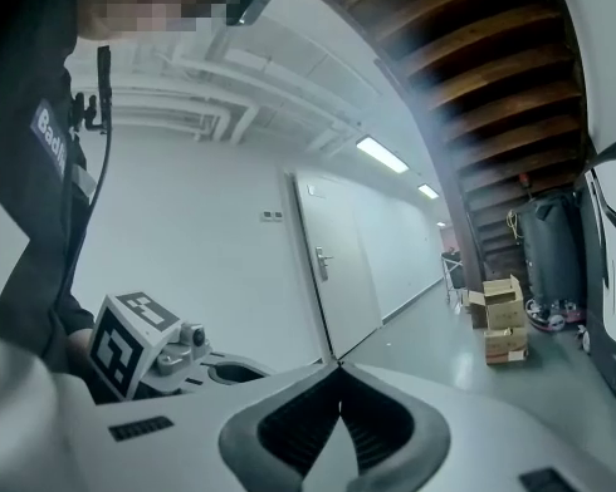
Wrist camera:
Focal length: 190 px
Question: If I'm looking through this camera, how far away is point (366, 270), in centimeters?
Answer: Estimated at 231.2cm.

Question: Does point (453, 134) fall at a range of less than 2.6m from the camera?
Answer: yes

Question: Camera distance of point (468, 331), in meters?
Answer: I'd say 1.285m.

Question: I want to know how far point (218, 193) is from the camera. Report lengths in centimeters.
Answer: About 152.1cm from the camera.

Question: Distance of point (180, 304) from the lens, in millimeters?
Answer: Maybe 1157mm.

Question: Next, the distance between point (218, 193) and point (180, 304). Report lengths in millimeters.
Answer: 883mm

